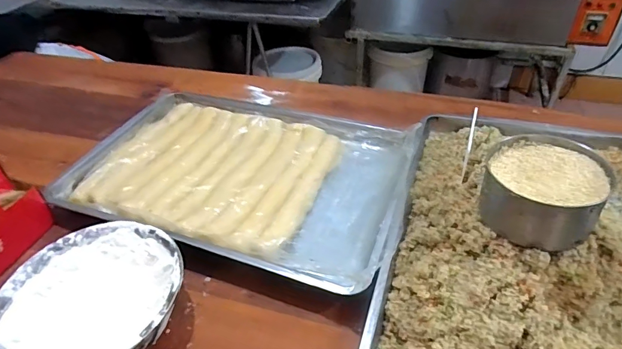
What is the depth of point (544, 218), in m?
0.486
